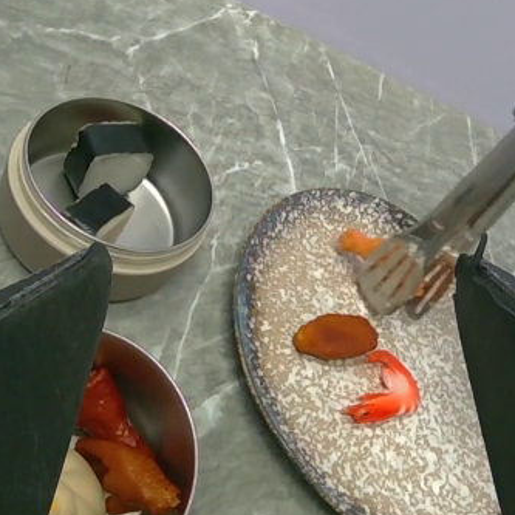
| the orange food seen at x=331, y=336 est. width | 0.028 meters. |
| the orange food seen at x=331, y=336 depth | 0.395 meters. |
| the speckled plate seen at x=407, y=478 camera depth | 0.378 meters. |
